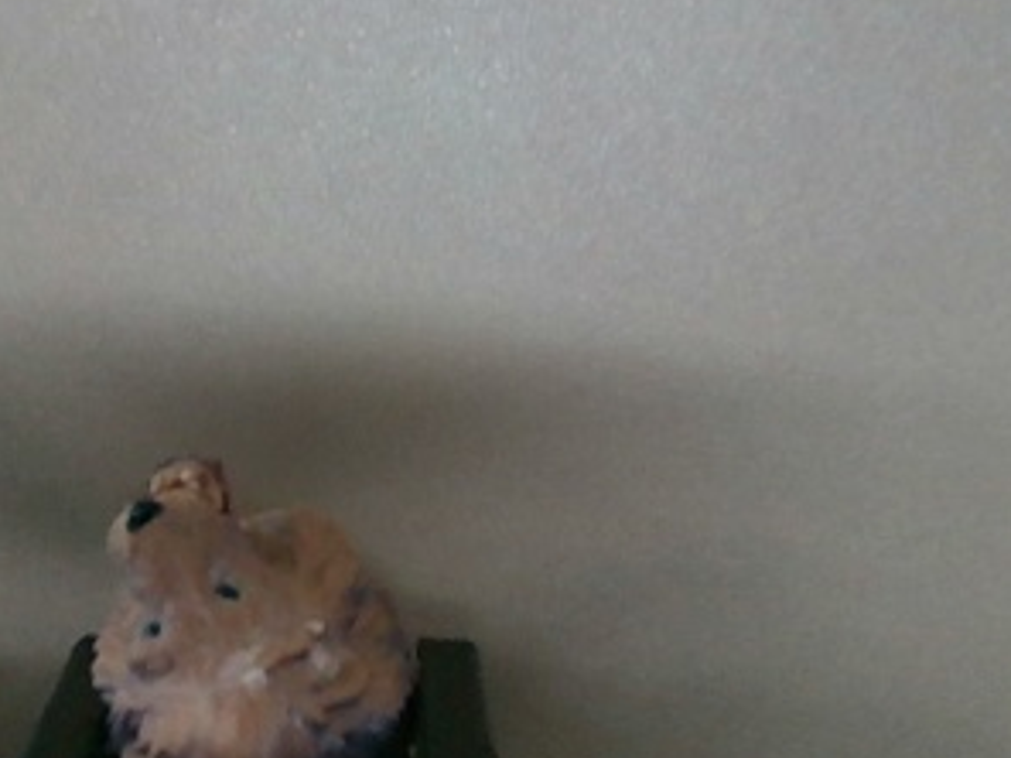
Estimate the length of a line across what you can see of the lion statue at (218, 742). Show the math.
Real size ≈ 3.0 cm
Opposite edges: (111, 742), (404, 742)
Apparent size = 404 - 111 = 293 px
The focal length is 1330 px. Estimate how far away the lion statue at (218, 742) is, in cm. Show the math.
Depth = focal length × real size / apparent size = 1330 × 3.0 / 293 = 13.6 cm
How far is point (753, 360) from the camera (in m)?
0.197
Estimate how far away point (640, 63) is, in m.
0.197
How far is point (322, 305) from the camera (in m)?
0.199
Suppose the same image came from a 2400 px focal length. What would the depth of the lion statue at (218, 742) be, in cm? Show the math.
Depth = focal length × real size / apparent size = 2400 × 3.0 / 293 = 24.6 cm
